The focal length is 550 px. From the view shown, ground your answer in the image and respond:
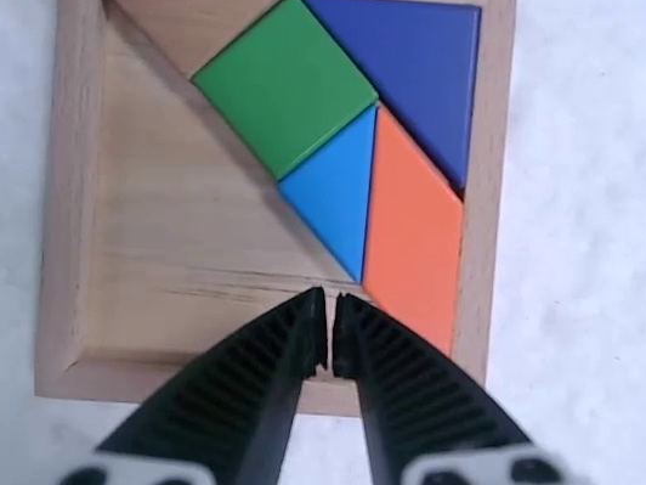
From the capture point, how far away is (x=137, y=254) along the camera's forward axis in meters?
0.15

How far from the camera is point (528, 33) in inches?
5.80

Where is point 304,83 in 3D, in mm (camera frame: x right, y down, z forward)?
(-5, -41, 140)

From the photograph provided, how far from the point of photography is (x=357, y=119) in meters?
0.14

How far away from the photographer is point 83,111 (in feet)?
0.48

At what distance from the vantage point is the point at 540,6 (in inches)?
5.78

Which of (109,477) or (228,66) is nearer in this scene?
(109,477)

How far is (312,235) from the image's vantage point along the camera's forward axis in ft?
0.49

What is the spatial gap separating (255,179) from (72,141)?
49 mm

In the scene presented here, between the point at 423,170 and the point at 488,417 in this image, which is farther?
the point at 423,170

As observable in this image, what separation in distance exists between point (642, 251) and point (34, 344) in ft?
0.56

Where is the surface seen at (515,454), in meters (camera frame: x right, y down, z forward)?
(0.028, 0.031, 0.079)

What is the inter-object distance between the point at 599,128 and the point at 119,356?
0.478 ft

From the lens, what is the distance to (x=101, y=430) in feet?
0.52

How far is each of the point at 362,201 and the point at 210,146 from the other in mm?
45

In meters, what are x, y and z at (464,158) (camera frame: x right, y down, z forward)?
(0.037, -0.022, 0.140)

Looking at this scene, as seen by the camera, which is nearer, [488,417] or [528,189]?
[488,417]

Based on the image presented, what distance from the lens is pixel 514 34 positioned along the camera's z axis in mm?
147

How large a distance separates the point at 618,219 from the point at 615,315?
0.088ft

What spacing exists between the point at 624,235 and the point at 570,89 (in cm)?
4.3

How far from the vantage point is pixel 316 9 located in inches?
5.48
